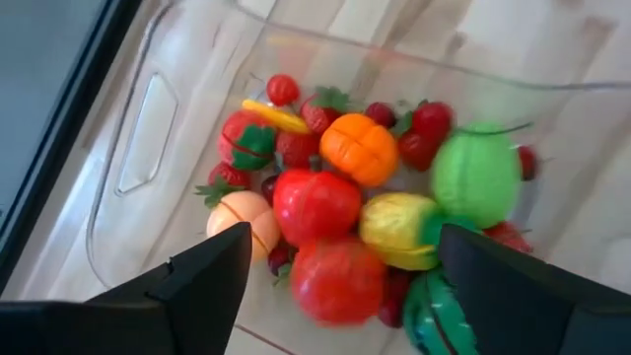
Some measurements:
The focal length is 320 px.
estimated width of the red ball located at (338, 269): 2.2 in.
